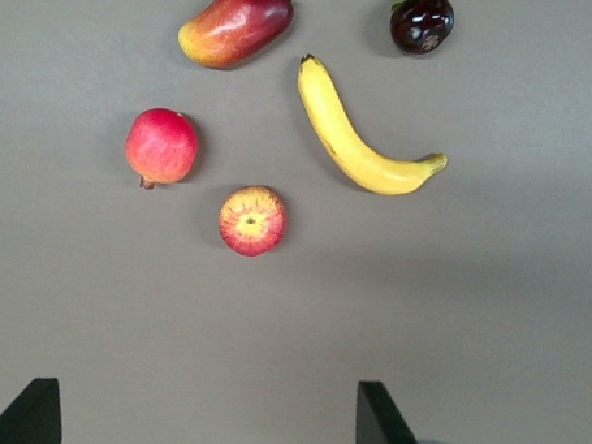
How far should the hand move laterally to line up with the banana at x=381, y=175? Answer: Right: 160 millimeters
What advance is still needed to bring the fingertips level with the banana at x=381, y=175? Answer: 378 millimeters
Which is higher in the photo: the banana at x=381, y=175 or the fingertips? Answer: The banana at x=381, y=175
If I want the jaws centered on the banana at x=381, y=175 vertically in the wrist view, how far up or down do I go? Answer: Up: 73 millimeters
